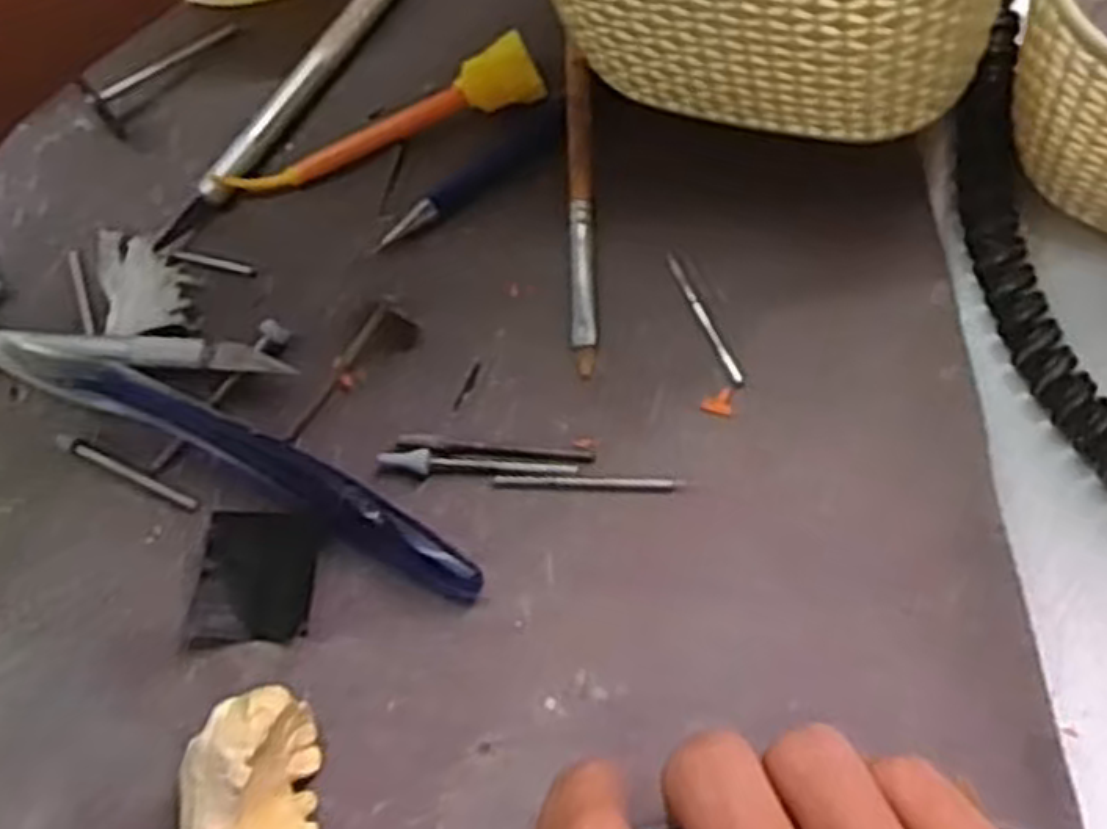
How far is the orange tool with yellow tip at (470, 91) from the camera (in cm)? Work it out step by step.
Edges: (218, 190), (523, 38)
Real size ≈ 9.1 cm
Size in pixels = √((523 - 218)² + (190 - 38)²) = 341 px
Focal length ≈ 1130 px
Distance = focal length × real size / size in pixels = 1130 × 9.1 / 341 = 30.2 cm
